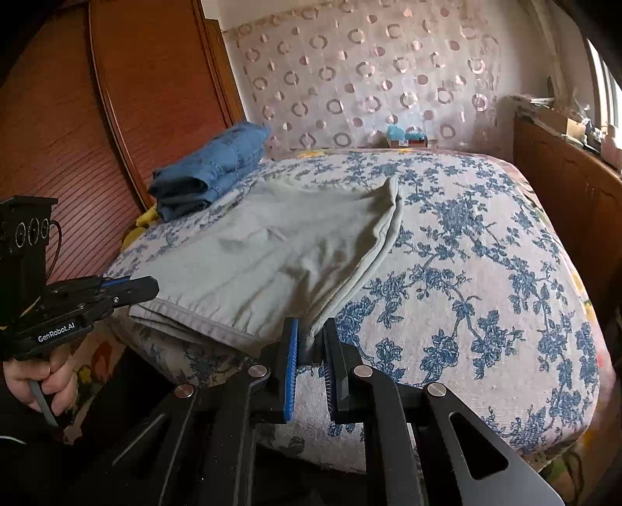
[request] Is the floral bed at x=486, y=273 more remote from the camera than the surface at x=353, y=202? Return a boolean.
[reply] false
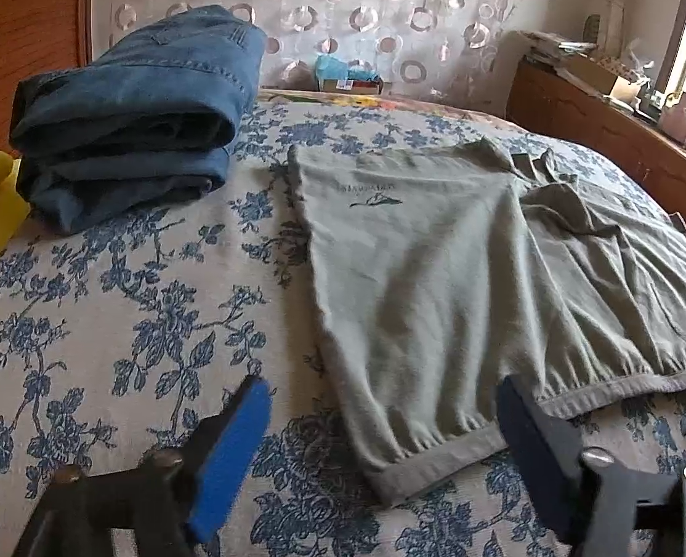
[request] Is the surface at x=280, y=355 more remote from the camera than the surface at x=250, y=111? Return a boolean.
[reply] false
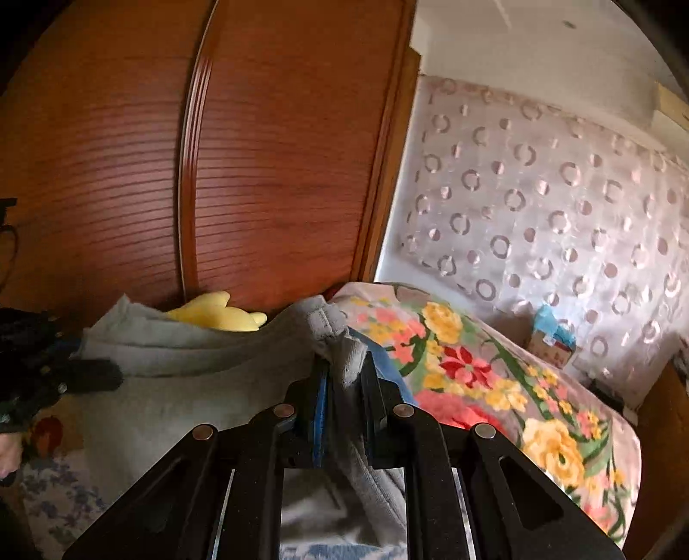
[request] Is the surface at x=373, y=312 more remote from the camera than the surface at x=556, y=253? Return a boolean.
[reply] false
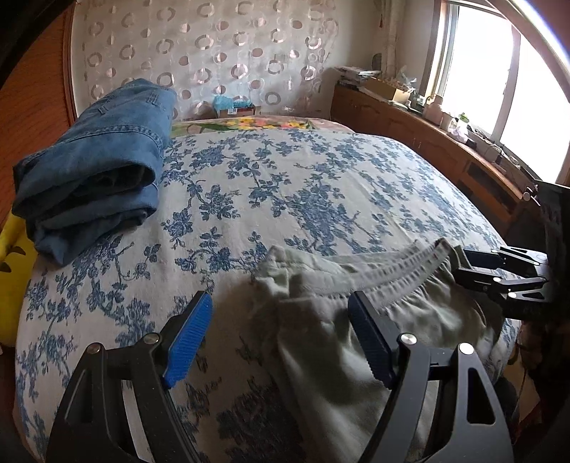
[request] Is the floral bedsheet at x=285, y=185 more remote from the camera than the elastic waistband at x=399, y=271? Return a boolean.
[reply] true
